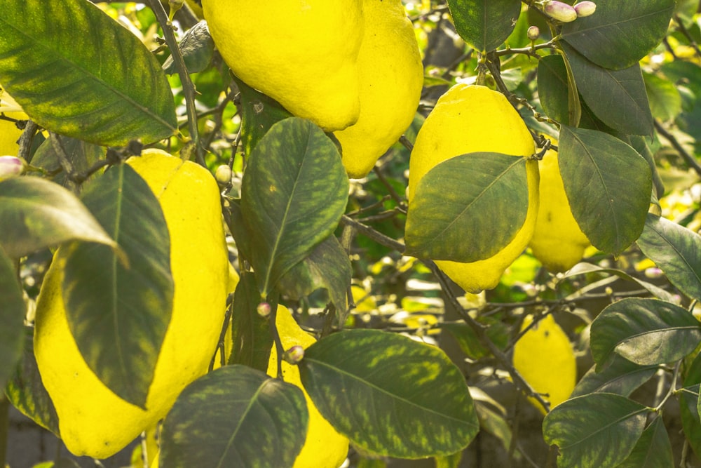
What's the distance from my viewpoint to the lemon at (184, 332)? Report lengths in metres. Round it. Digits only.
0.41
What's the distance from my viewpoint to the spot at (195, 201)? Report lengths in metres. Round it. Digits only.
0.43
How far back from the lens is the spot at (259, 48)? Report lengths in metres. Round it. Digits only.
0.46
